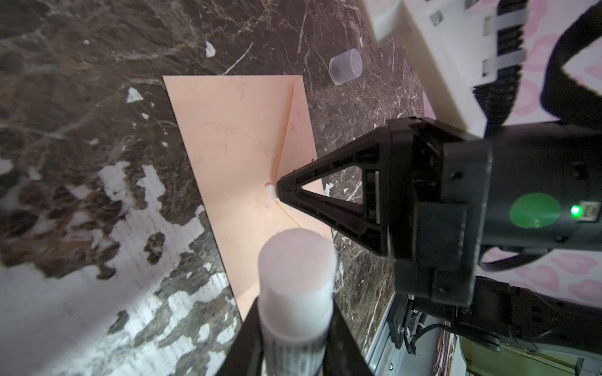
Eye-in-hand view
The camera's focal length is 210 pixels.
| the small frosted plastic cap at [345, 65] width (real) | 3.2 centimetres |
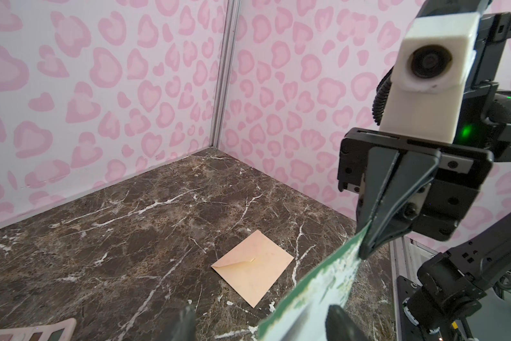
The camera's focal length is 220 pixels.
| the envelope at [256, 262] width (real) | 11.2 centimetres |
